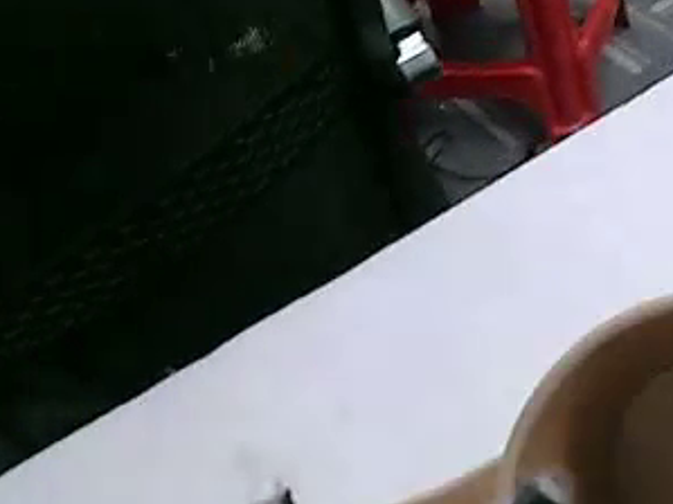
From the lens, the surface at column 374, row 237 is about 89.0 centimeters away.
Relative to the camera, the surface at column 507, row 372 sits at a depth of 44.8 centimeters.
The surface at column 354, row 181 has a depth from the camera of 83.9 centimeters.
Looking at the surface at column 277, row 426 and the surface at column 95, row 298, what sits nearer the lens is the surface at column 277, row 426.
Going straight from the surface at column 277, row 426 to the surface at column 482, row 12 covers 136.6 centimeters.
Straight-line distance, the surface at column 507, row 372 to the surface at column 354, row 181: 41.1 centimeters.
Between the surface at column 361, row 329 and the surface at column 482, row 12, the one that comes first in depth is the surface at column 361, row 329.
